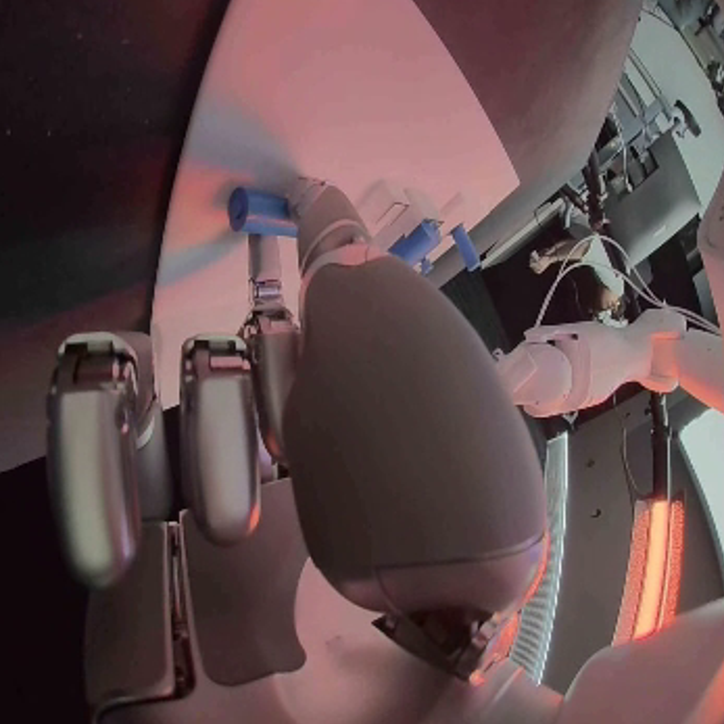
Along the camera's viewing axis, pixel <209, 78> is 0.053 m out.
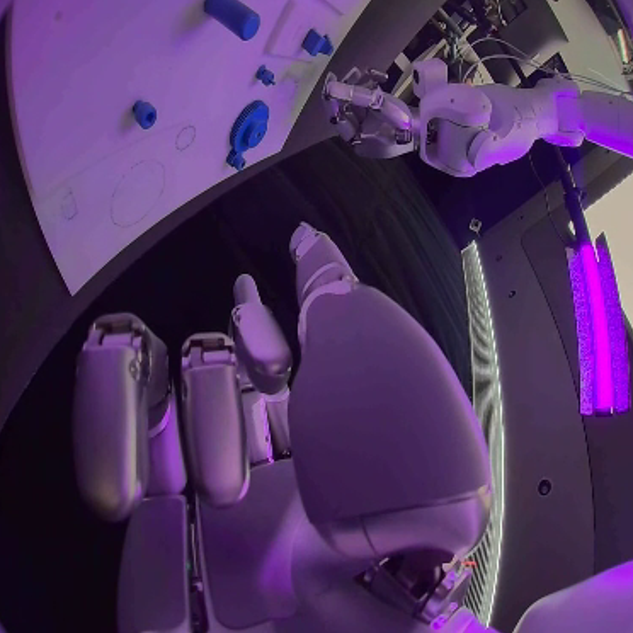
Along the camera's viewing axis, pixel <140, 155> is 0.140 m out.
